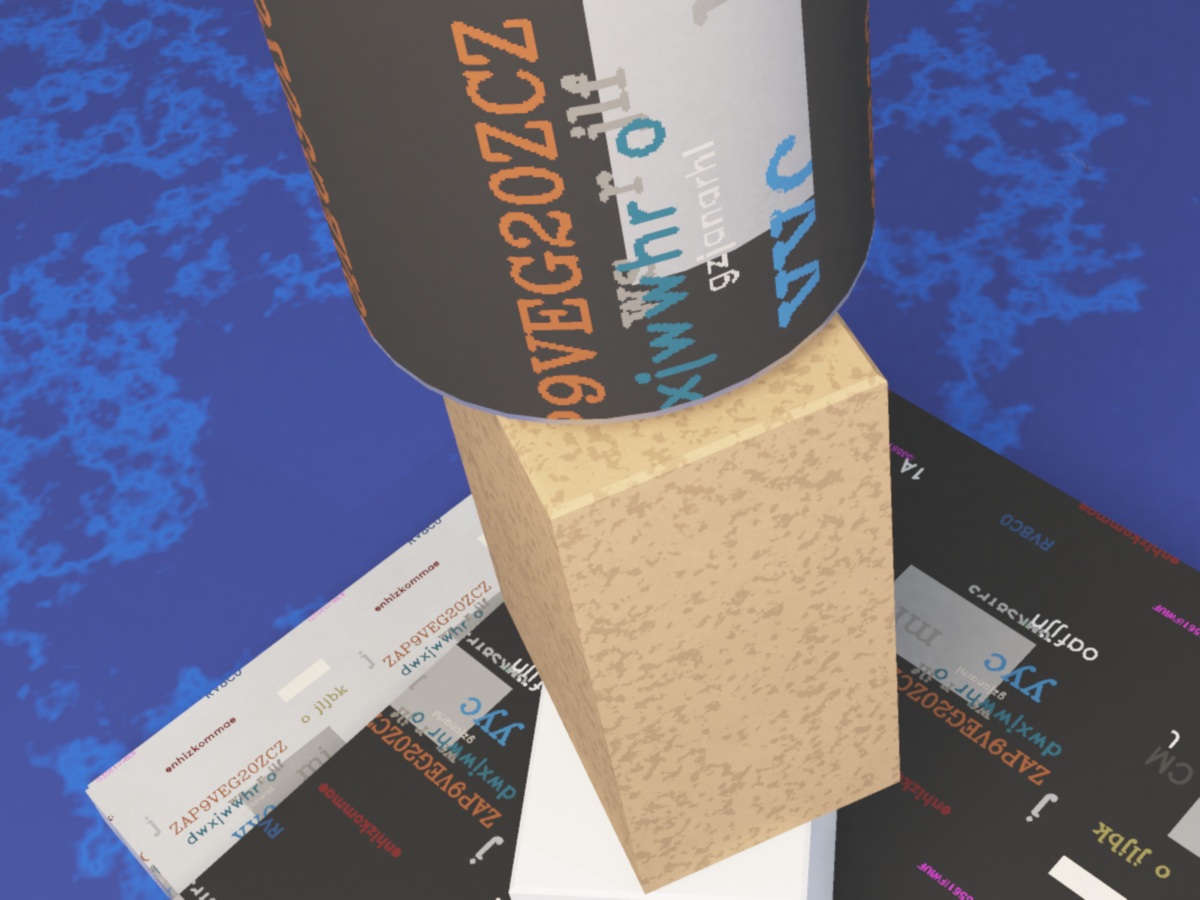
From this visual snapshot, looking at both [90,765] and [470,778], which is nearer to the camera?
[470,778]

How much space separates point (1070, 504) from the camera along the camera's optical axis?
0.40 m

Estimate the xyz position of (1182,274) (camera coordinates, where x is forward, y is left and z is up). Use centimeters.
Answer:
(47.9, -14.2, 4.3)

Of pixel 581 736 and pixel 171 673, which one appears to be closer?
pixel 581 736

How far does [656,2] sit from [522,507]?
0.08 m

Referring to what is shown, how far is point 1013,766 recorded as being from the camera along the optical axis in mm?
367

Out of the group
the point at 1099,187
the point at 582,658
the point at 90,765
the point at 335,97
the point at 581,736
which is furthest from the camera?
the point at 1099,187

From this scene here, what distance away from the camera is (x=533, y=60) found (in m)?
0.18

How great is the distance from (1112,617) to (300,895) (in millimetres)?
165

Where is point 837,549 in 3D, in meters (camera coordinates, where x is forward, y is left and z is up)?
(0.249, -0.030, -0.013)

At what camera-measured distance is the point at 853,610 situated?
260 mm

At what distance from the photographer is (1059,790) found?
1.189ft

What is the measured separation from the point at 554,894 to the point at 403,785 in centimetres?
9.1

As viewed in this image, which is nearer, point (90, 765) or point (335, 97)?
point (335, 97)

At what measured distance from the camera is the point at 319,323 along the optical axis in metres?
0.51

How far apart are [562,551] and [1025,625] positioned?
0.18 m

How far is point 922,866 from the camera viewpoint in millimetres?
356

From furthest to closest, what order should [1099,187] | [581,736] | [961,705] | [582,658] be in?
[1099,187]
[961,705]
[581,736]
[582,658]

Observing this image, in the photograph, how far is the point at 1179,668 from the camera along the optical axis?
37.5 cm

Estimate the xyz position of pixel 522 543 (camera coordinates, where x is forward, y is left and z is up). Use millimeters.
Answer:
(263, 10, -13)

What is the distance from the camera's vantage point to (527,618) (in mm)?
300

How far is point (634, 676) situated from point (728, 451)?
0.129ft
